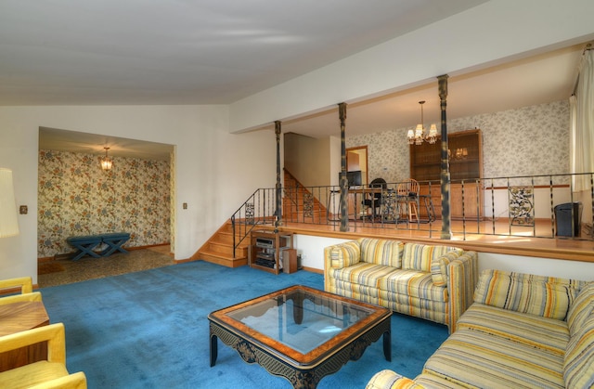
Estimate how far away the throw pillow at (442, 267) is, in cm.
295.7
